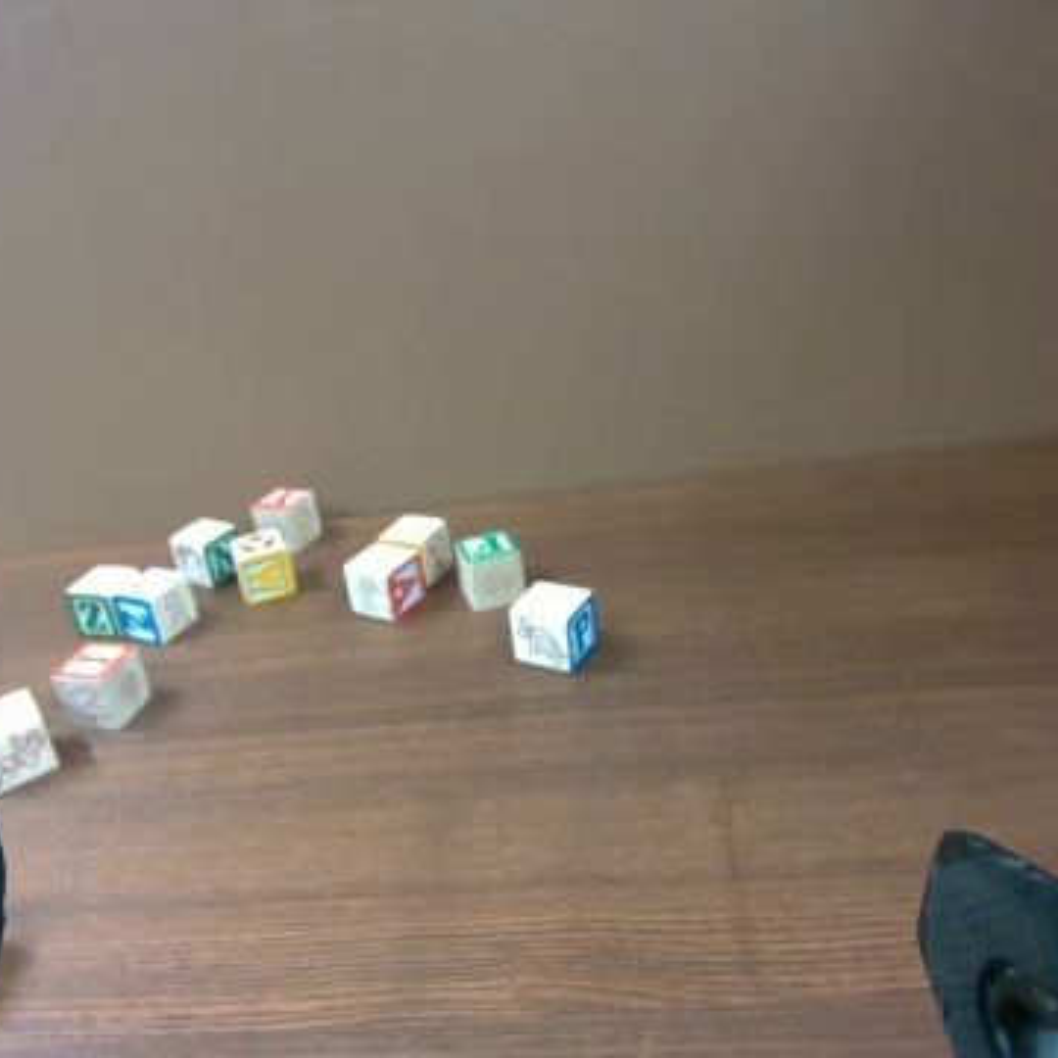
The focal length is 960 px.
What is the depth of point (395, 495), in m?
0.64
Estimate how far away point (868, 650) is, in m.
0.43
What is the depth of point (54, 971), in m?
0.33
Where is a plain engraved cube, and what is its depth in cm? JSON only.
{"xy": [7, 733], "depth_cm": 41.6}
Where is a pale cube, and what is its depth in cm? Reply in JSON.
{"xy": [104, 692], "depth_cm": 44.9}
